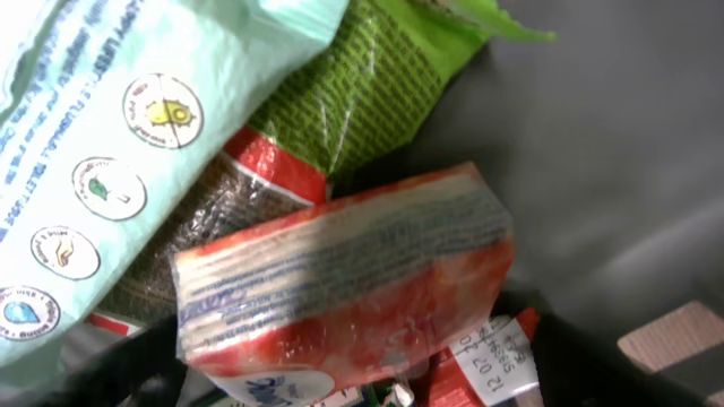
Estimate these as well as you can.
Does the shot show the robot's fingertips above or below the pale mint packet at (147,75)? below
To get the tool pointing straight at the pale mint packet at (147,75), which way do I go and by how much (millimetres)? 34 left; 65 up
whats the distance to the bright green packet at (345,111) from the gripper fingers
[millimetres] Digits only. 56
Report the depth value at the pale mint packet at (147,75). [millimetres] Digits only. 59
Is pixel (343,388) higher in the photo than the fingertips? no
